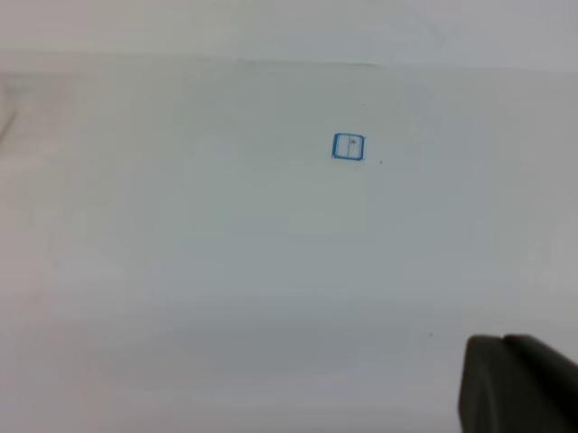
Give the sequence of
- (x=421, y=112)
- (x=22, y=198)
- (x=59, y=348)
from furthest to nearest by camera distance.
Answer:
(x=421, y=112) > (x=22, y=198) > (x=59, y=348)

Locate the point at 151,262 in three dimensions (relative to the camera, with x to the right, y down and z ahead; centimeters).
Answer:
(-7.4, 1.8, 31.8)

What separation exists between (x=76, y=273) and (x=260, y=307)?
104 millimetres

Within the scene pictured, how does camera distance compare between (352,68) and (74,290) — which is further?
(352,68)

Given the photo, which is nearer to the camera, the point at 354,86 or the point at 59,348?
the point at 59,348

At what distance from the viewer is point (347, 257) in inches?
13.09

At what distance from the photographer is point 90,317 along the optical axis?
11.26 inches

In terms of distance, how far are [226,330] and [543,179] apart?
0.262 metres

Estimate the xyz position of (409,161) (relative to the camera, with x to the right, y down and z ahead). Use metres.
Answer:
(0.097, -0.053, 0.411)

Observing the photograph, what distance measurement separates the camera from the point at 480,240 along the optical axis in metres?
0.348

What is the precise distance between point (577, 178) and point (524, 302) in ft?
0.470

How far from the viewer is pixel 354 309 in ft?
0.990

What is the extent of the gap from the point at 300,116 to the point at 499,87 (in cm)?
19.4

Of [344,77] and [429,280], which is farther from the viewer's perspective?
[344,77]

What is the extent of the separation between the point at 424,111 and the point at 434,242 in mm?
166

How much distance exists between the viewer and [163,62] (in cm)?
51.5

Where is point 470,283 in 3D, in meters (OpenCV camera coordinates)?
(0.111, 0.030, 0.320)

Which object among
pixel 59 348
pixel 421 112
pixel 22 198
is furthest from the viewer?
pixel 421 112

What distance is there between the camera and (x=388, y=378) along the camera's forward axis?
27.1 cm

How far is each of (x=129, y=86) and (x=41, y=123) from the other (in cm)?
8.8

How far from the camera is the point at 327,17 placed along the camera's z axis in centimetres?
50.7

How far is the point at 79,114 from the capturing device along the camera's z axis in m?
0.432

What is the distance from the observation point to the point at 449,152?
1.385 feet
